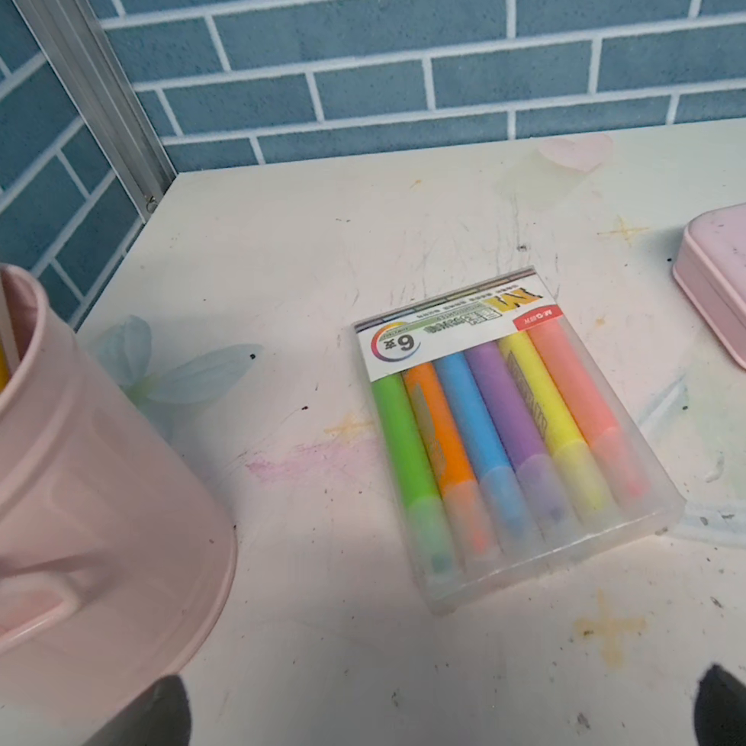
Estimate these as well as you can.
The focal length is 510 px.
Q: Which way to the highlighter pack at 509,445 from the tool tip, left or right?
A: I'm going with right.
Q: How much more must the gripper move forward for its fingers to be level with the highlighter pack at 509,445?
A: About 117 millimeters, forward only.
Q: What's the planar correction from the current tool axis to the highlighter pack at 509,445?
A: Move the gripper 28 millimeters right and 27 millimeters down.
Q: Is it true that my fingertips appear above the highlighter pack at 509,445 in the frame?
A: No.
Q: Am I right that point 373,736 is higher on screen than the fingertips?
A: No.
